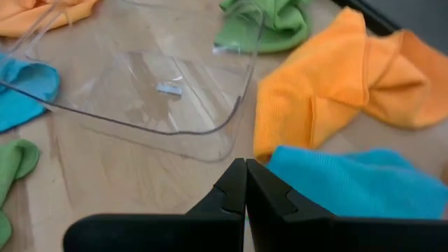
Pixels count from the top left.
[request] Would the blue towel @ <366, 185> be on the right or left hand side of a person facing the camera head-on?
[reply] left
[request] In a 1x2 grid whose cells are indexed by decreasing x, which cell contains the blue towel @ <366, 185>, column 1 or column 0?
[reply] column 0
